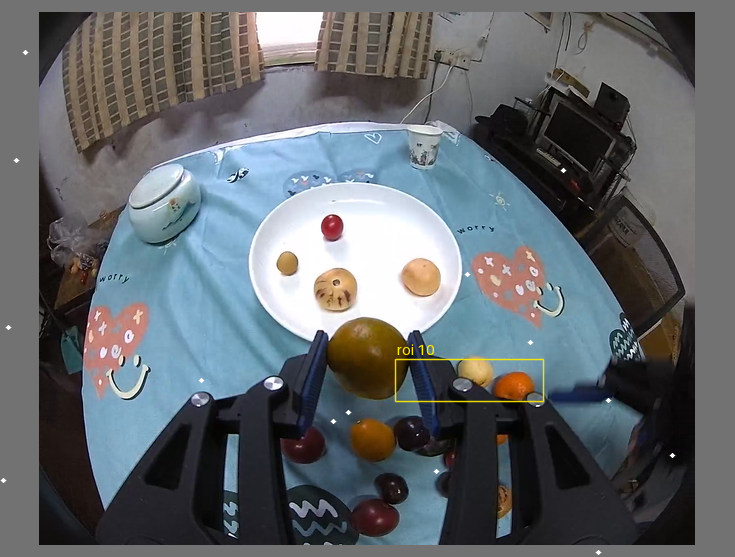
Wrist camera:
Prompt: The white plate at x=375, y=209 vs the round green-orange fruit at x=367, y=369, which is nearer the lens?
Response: The round green-orange fruit.

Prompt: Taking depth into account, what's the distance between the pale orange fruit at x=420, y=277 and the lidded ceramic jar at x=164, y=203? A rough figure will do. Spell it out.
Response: Fourteen inches.

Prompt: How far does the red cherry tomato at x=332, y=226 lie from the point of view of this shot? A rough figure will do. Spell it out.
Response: Twelve inches.

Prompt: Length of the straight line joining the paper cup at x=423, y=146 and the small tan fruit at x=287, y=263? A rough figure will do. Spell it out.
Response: Fourteen inches.

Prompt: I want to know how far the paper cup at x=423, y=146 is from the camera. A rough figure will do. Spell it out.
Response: Seventeen inches.

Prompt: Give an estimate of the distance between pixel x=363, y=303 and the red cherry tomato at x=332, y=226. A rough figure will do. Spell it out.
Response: Four inches.

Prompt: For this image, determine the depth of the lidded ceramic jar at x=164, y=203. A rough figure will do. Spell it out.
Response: Ten inches.

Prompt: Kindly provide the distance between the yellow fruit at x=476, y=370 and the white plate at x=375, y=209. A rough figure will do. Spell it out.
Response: Ten inches.

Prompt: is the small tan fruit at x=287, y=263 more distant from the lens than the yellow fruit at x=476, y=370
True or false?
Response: True.

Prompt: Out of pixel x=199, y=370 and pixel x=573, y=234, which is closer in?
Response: Pixel x=199, y=370.

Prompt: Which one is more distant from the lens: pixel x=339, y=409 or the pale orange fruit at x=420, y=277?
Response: The pale orange fruit at x=420, y=277.

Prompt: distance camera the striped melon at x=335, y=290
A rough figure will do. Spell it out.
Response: Ten inches.

